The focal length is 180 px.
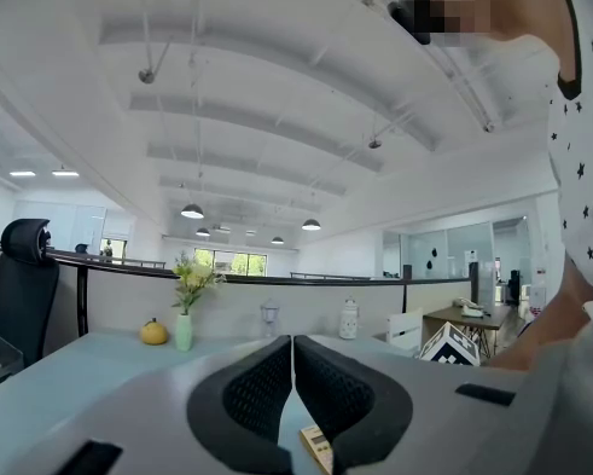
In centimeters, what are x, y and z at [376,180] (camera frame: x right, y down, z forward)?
(215.3, -154.6, 464.6)

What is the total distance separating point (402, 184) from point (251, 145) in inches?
141.21

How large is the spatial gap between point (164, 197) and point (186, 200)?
720 mm

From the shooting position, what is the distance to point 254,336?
70.6 cm

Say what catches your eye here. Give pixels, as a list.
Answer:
- calculator (315, 449)

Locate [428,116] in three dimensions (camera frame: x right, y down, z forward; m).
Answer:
(2.314, -2.140, 2.506)

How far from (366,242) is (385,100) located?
3.381 m

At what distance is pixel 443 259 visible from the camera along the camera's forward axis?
426.0 cm

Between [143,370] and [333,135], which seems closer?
[143,370]

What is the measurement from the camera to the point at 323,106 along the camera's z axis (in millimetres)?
2797

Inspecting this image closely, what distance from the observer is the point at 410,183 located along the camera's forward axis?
373.8 centimetres

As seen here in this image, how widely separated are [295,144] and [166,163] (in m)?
3.266

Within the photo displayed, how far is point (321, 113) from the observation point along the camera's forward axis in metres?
2.947

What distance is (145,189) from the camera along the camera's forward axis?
372.4 cm

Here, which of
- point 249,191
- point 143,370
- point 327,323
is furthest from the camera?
point 249,191

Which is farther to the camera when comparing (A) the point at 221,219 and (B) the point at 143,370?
(A) the point at 221,219

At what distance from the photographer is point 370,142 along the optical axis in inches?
97.71

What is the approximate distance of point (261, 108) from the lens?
2880 millimetres
